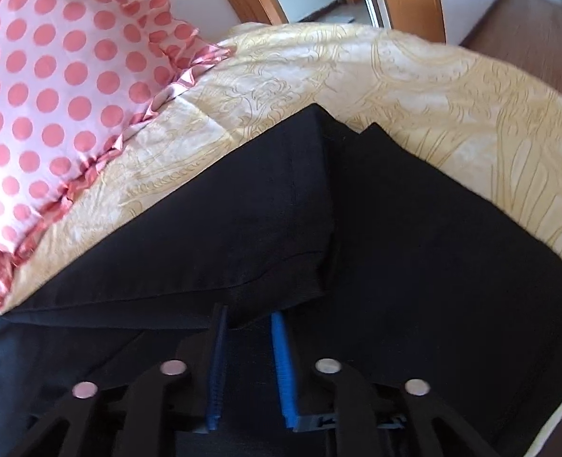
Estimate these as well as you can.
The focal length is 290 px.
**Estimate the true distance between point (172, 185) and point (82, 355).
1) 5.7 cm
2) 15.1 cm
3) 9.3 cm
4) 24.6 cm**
2)

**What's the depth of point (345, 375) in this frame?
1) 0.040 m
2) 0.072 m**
2)

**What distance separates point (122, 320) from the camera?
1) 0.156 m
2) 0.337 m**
1)

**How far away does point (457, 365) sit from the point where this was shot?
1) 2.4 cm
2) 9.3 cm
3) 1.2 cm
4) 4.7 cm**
2)

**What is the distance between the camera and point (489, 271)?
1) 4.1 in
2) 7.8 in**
1)

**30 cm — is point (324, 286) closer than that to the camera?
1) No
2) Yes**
2)

